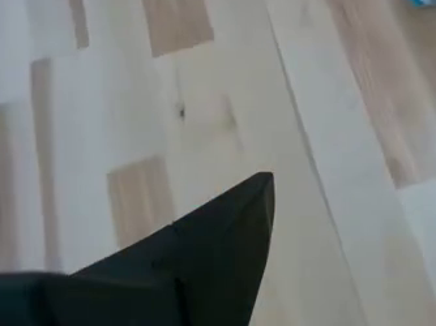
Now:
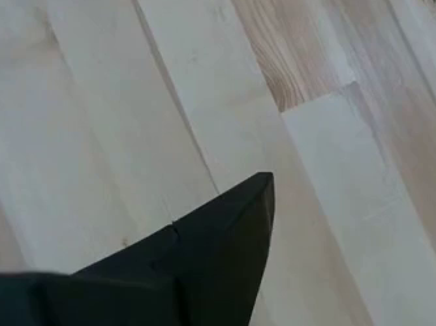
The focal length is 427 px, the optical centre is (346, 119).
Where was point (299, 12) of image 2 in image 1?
[415, 112]
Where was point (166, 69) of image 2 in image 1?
[311, 149]
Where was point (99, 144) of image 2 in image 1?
hidden
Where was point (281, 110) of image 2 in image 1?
[397, 187]
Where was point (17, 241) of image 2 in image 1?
hidden
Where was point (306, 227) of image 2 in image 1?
[413, 288]
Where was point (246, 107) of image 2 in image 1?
[369, 183]
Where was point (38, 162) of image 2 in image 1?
hidden
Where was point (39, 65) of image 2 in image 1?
[221, 139]
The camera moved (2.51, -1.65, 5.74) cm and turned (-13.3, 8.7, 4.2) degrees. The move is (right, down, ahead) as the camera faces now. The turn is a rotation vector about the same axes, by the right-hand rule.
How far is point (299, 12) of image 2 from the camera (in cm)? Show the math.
Same point in image 1: (415, 112)
Lens distortion: small
With the camera's turn undone = (415, 112) rotated by (13.3, -8.7, -4.2) degrees = (346, 8)
Disparity in x = 346 − 299 = 47 px
Pixels from centre = 346 − 346 = 0 px
Depth = (focal length × move right − pixels from centre × move ahead) / disparity = (427 × 2.51 − 0 × 5.74) / 47 = (1071.77 − 0) / 47 = 1071.77 / 47 = 22.8 cm
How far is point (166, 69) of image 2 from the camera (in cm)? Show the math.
Same point in image 1: (311, 149)
Lens distortion: small
With the camera's turn undone = (311, 149) rotated by (13.3, -8.7, -4.2) degrees = (242, 54)
Disparity in x = 242 − 166 = 76 px
Pixels from centre = 242 − 346 = -104 px
Depth = (focal length × move right − pixels from centre × move ahead) / disparity = (427 × 2.51 − (-104) × 5.74) / 76 = (1071.77 − (-596.96)) / 76 = 1668.73 / 76 = 22.0 cm
